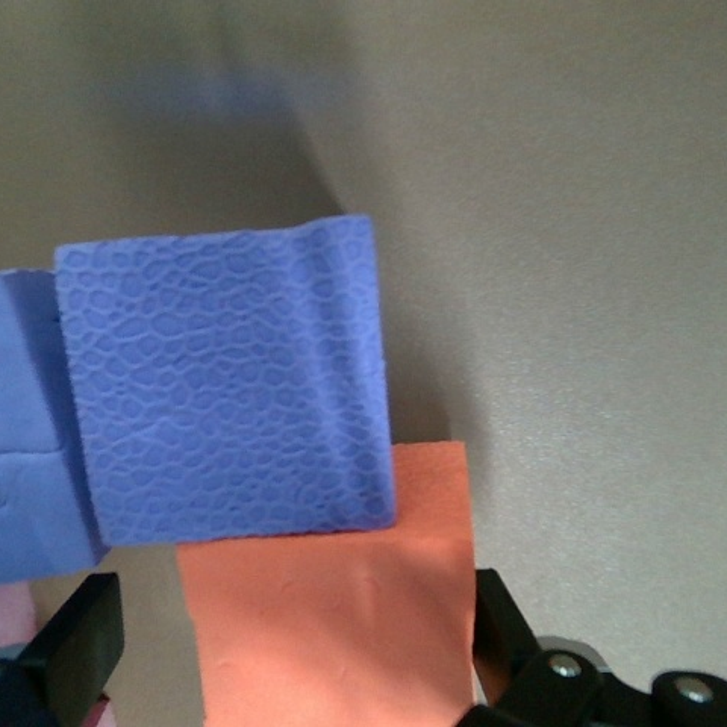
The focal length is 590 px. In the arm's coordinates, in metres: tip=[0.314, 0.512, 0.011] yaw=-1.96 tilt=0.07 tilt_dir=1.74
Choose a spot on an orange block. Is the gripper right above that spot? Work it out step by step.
Orange block: at (341, 629)
Spot straight below the gripper: (295, 579)
Offset right in the picture ≈ 0.015 m
Offset up in the picture ≈ 0.014 m, ignoring height (the point only appears below the landing spot because of the viewpoint)
Picture right, in the arm's axes = (cos(yaw), sin(yaw)) = (cos(-1.96), sin(-1.96)) = (-0.379, -0.925)
Picture up, in the arm's axes = (-sin(yaw), cos(yaw)) = (0.925, -0.379)
Move = offset right · picture right + offset up · picture up = 0.015 · (-0.379, -0.925) + 0.014 · (0.925, -0.379) = (0.007, -0.019) m
Target = tip + move = (0.314, 0.512) + (0.007, -0.019) = (0.321, 0.493) m
Length of the move = √(0.007² + (-0.019)²) = 0.02025 m
Lined up (within 0.02 m)? 0.02025 ≥ 0.02, so no
